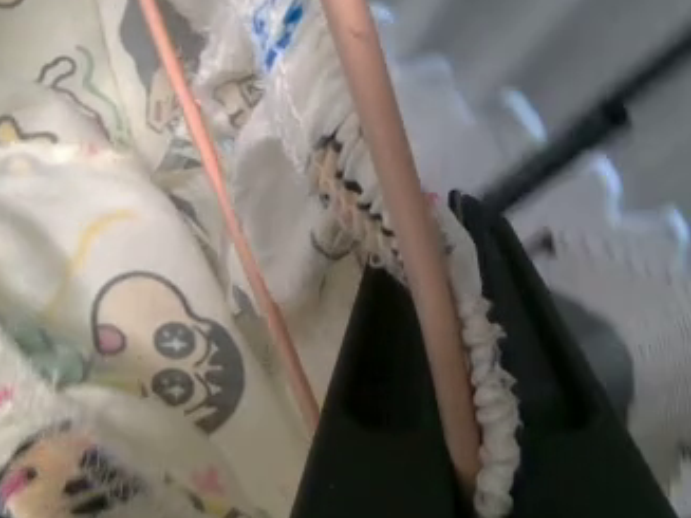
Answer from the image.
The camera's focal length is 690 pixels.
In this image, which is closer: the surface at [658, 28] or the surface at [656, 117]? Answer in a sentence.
Between the surface at [658, 28] and the surface at [656, 117], the lens is nearest to the surface at [658, 28].

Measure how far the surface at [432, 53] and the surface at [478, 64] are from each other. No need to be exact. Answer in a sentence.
Between the surface at [432, 53] and the surface at [478, 64], the distance is 0.1 m.

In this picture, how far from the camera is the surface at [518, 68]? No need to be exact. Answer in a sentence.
The photo places the surface at [518, 68] at a depth of 1.3 m.

